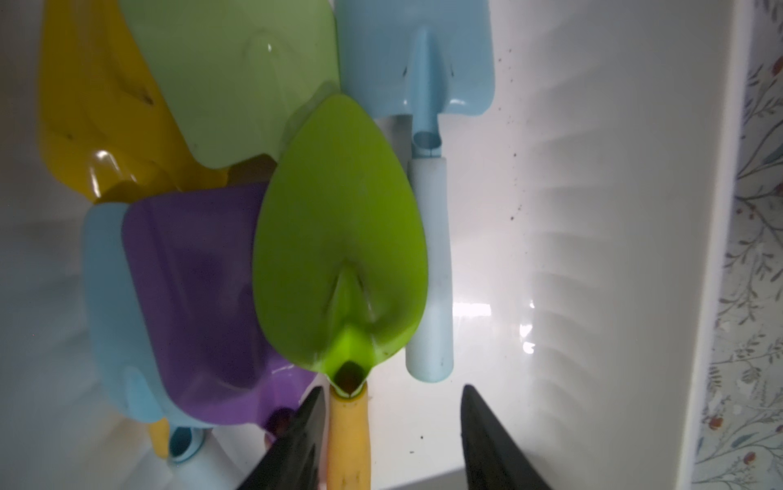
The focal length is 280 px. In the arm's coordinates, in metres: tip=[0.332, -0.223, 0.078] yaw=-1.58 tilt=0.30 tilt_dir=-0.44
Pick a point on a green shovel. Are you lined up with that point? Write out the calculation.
Green shovel: pixel (339, 254)
Where the gripper would land: (387, 376)
Error right in the image ~ -0.016 m
Error up in the image ~ 0.046 m
Image right, in the arm's axes = (cos(yaw), sin(yaw)) = (cos(-1.58), sin(-1.58)) = (-0.009, -1.000)
Image up, in the arm's axes = (-sin(yaw), cos(yaw)) = (1.000, -0.009)
Move = error right * image right + error up * image up = -0.016 * (-0.009, -1.000) + 0.046 * (1.000, -0.009) = (0.046, 0.016) m
New position = tip + move = (0.332, -0.223) + (0.046, 0.016) = (0.378, -0.207) m
Length of the move = sqrt(0.046**2 + 0.016**2) = 0.049 m
Lined up (within 0.02 m)? 0.049 >= 0.02, so no
